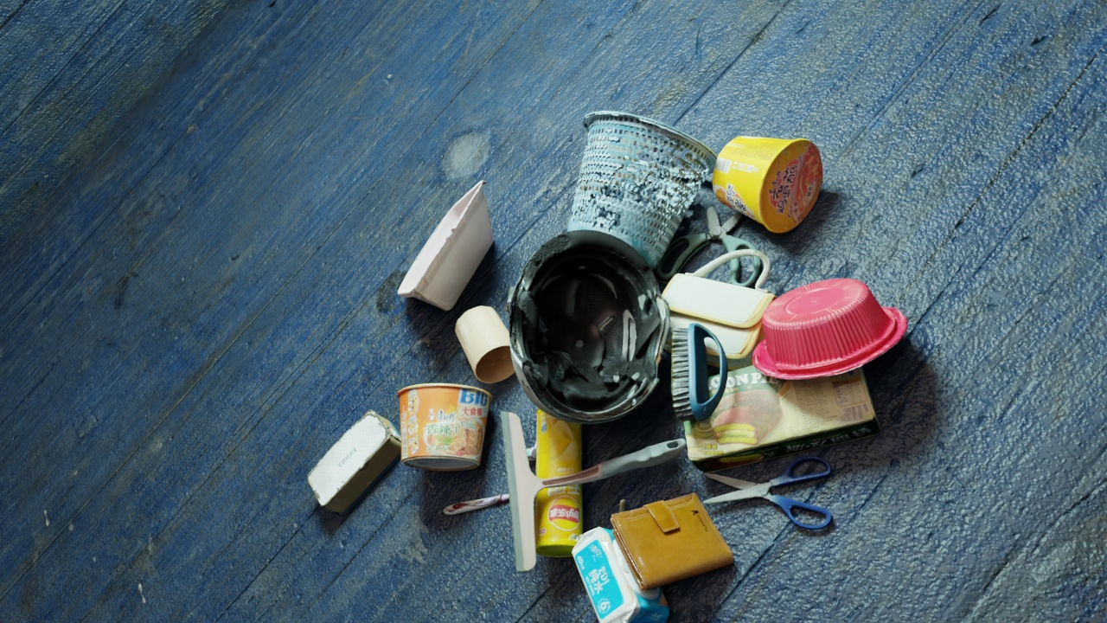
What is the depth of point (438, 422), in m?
1.186
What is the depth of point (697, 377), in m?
1.028
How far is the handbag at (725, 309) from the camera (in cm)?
115.0
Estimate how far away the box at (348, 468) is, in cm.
134.8
